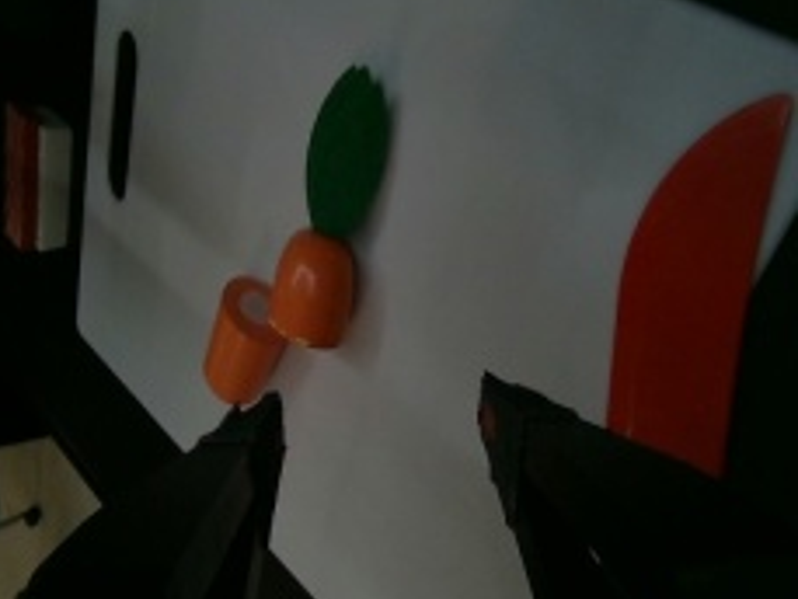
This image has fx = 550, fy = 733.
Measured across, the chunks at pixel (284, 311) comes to 3.8 cm.
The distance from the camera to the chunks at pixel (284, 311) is 24.9 cm.
